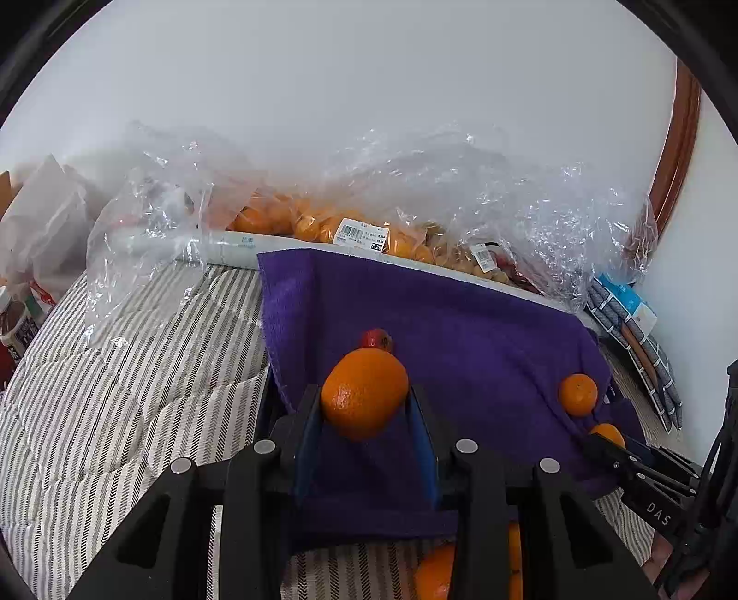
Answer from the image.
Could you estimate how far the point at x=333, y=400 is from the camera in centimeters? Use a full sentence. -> Along the camera's viewing axis, the point at x=333, y=400 is 10.5 cm out.
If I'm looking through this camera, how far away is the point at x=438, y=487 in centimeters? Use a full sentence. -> The point at x=438, y=487 lies at roughly 6.7 cm from the camera.
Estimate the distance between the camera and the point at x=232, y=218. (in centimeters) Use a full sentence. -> Seen from the camera, the point at x=232, y=218 lies at a depth of 23.9 cm.
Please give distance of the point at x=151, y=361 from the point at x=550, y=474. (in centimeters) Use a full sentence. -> The estimated distance from the point at x=550, y=474 to the point at x=151, y=361 is 22.7 cm.
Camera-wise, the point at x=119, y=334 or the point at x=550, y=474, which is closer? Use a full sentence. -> In the comparison between the point at x=119, y=334 and the point at x=550, y=474, the closer to the camera is the point at x=550, y=474.
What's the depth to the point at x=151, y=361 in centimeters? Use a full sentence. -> The point at x=151, y=361 appears at a camera distance of 15.8 cm.
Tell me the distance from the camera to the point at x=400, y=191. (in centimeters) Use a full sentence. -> The range from the camera to the point at x=400, y=191 is 33.1 cm.
